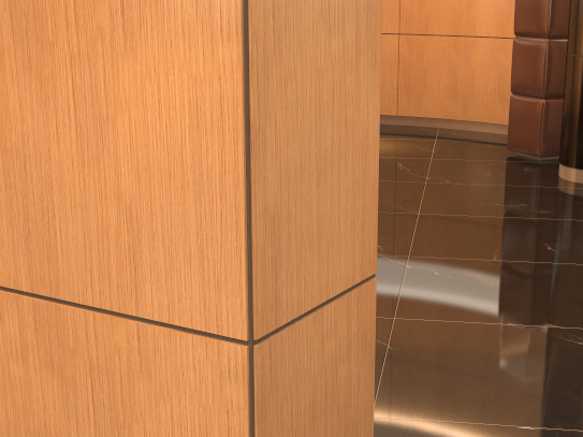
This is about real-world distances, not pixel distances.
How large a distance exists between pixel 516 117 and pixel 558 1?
1.03 m

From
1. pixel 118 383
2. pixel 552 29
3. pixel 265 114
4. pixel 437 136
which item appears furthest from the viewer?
pixel 437 136

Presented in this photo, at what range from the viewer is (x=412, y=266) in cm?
498

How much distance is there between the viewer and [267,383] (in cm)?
144

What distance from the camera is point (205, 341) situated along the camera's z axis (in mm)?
1433

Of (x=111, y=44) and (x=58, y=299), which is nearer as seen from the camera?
(x=111, y=44)

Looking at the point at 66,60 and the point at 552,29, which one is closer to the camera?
the point at 66,60

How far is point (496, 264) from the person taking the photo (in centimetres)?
501

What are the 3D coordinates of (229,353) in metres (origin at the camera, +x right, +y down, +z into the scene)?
(-0.09, 0.20, 1.41)

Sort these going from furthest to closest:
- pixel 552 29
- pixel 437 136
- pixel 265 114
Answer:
1. pixel 437 136
2. pixel 552 29
3. pixel 265 114

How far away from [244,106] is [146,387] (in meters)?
0.50

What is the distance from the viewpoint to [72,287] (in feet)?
5.12

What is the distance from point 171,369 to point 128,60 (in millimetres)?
474

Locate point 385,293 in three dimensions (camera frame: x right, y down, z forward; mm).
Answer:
(454, 361, 4549)

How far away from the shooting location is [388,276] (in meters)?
4.81

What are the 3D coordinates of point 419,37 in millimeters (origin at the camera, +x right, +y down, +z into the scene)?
(1289, -1826, 9579)

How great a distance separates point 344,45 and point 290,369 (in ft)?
1.70

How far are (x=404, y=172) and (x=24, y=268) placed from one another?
6.02 meters

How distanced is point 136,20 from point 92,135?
0.20 meters

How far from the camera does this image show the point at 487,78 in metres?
9.27

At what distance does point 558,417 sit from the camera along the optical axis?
3234 mm

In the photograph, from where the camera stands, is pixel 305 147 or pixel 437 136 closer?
pixel 305 147

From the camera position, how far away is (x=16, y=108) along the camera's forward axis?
1540 mm
